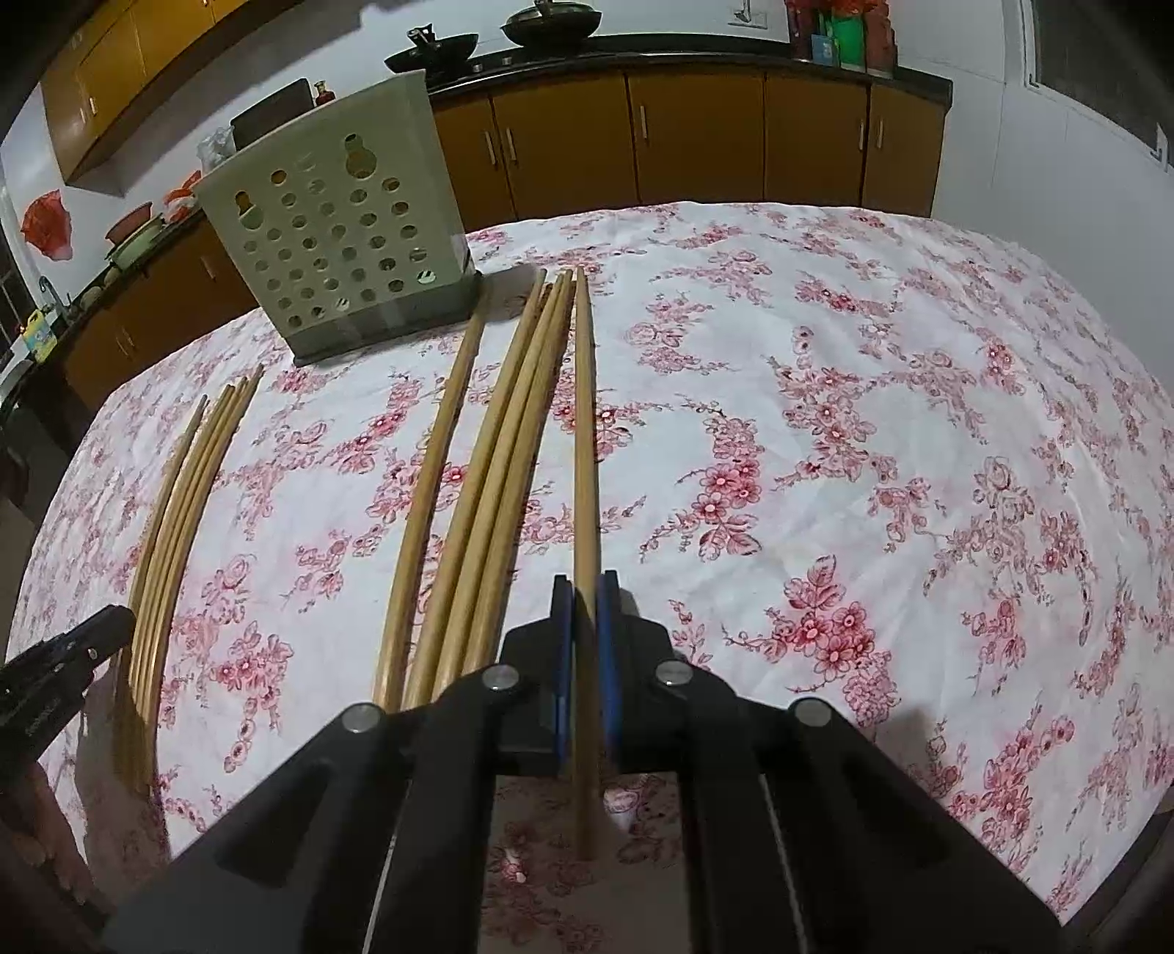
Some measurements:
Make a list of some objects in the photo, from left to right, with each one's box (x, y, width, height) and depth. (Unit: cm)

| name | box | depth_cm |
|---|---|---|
| wooden cabinet | [434, 98, 81, 133] | 99.5 |
| wooden cabinet | [492, 73, 146, 146] | 103.9 |
| wooden cabinet | [628, 70, 135, 134] | 101.4 |

